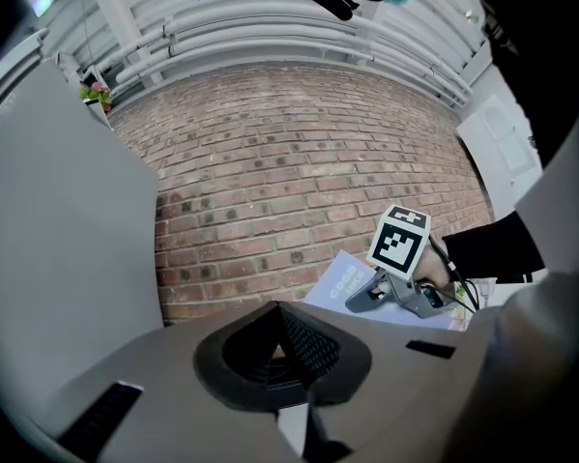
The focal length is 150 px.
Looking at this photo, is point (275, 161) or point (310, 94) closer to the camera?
point (275, 161)

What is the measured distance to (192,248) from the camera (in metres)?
0.42

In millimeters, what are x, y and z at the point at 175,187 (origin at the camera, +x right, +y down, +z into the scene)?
(-434, -170, 455)

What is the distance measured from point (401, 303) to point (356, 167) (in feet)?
1.77

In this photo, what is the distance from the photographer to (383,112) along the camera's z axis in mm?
670

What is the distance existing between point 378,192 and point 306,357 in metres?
0.63

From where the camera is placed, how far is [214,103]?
1.827ft

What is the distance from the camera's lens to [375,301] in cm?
20.3

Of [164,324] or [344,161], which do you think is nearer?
[164,324]

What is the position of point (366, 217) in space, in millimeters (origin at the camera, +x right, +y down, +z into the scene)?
(286, -53, 508)

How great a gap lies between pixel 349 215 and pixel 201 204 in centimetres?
52.1

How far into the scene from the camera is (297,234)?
465 millimetres

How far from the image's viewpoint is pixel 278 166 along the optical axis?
50.8 centimetres

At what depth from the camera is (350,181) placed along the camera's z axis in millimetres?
528

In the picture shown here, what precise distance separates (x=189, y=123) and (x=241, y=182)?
0.47m

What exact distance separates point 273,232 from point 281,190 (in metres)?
0.15

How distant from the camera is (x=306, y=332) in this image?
0.225ft

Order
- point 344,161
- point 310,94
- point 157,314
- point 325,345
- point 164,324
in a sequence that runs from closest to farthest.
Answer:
1. point 325,345
2. point 157,314
3. point 164,324
4. point 344,161
5. point 310,94

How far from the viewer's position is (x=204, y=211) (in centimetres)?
45.0

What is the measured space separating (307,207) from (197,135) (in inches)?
22.81

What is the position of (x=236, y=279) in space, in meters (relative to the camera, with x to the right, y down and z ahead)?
(-0.162, 0.150, 0.420)

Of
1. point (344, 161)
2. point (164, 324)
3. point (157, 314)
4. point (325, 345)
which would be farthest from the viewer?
point (344, 161)

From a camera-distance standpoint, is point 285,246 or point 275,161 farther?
point 275,161
